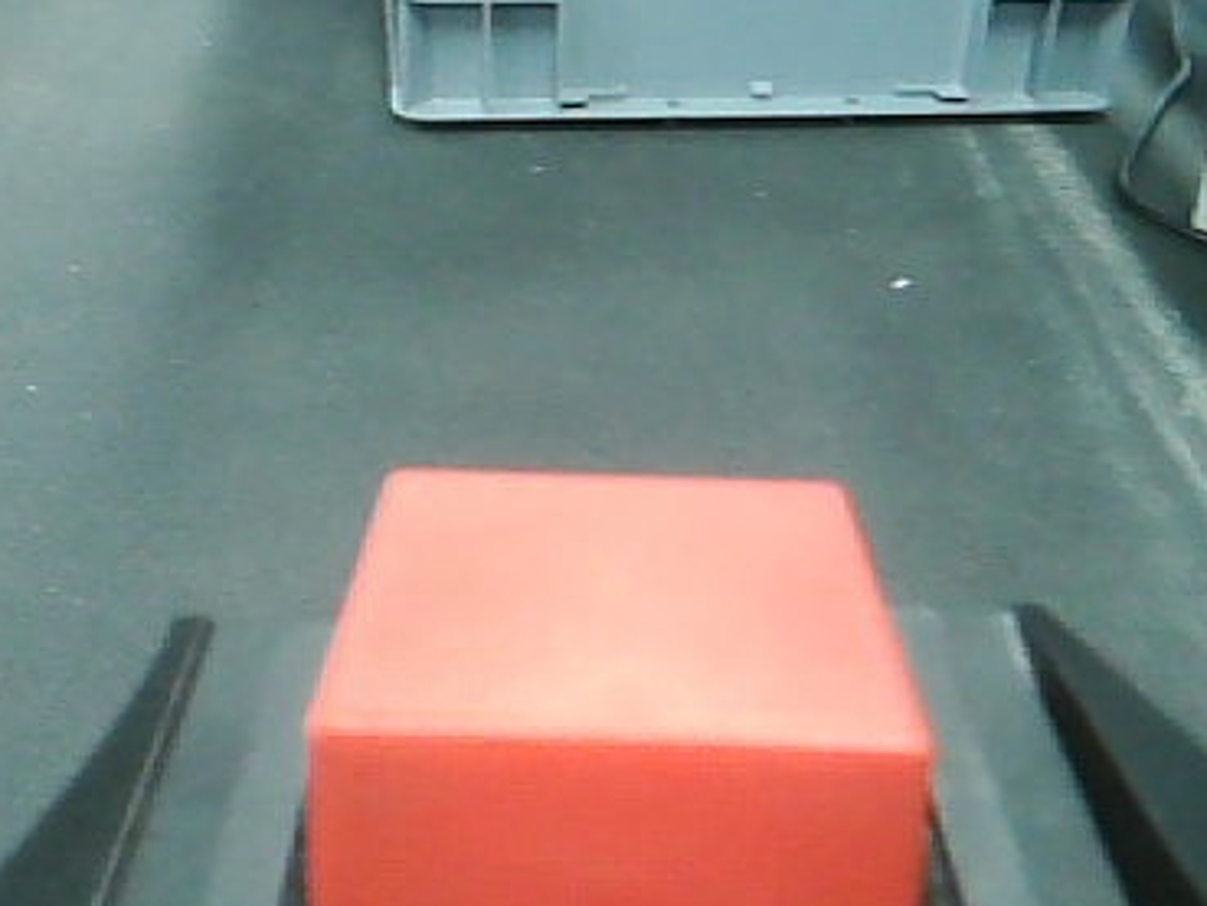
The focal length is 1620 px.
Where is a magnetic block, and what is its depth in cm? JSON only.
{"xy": [623, 809], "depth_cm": 9.2}
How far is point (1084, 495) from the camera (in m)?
0.562
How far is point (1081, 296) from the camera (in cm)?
69.1
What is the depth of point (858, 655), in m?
0.098
